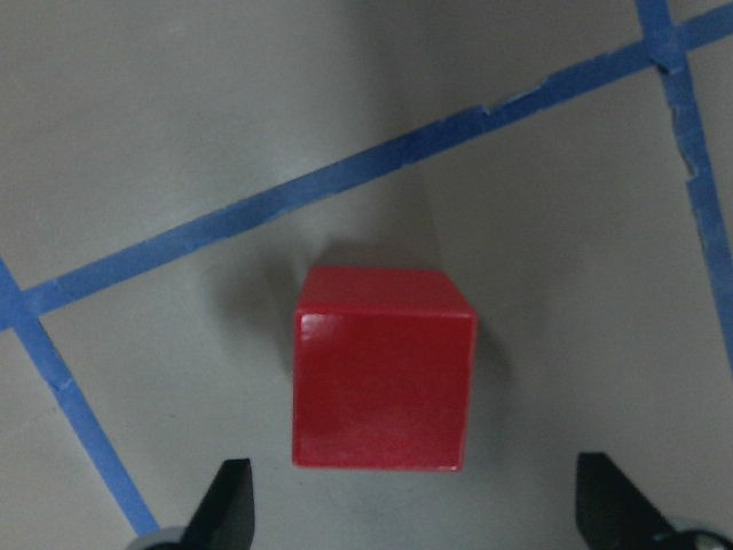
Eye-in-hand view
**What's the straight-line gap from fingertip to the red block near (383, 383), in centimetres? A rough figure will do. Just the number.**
3

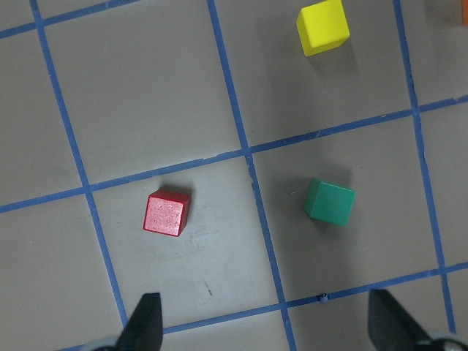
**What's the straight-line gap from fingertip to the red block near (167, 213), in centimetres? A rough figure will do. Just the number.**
30

